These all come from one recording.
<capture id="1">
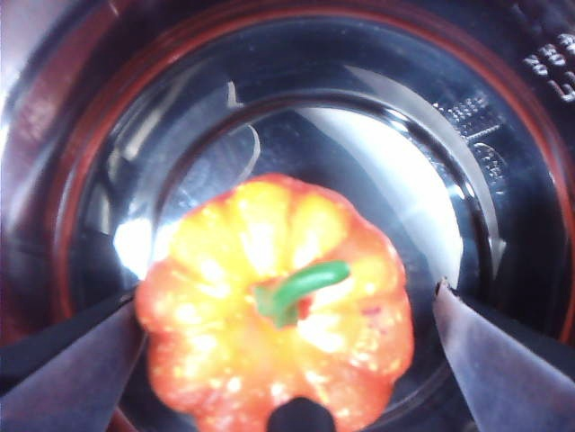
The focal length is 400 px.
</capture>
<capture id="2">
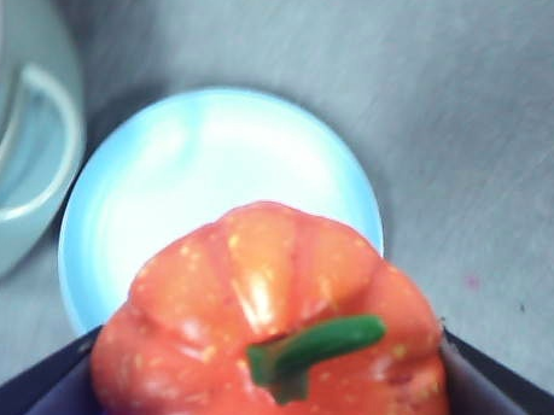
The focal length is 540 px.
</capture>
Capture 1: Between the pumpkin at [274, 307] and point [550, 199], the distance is 10.6 cm.
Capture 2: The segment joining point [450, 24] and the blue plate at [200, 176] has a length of 20.3 cm.
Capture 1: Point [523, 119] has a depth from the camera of 13.4 cm.
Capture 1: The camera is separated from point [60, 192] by 12.8 cm.
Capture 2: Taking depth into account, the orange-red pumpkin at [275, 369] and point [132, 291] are 3.9 cm apart.
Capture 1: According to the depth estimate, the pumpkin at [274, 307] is 8.8 cm from the camera.
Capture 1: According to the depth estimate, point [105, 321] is 8.7 cm from the camera.
